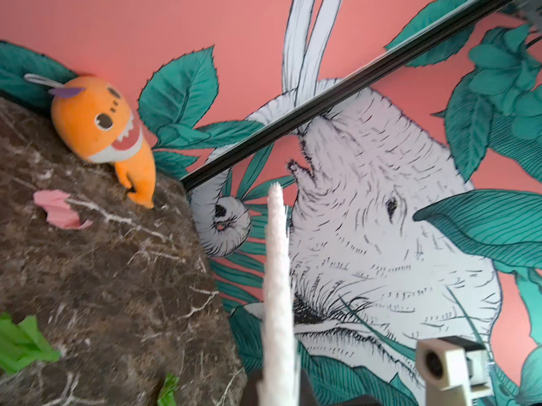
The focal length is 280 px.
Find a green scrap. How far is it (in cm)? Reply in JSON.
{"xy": [13, 345], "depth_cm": 25.4}
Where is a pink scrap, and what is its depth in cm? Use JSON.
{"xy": [51, 199], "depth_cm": 36.5}
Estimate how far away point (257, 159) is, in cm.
79.5
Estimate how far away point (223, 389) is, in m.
0.540
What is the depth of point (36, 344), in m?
0.262
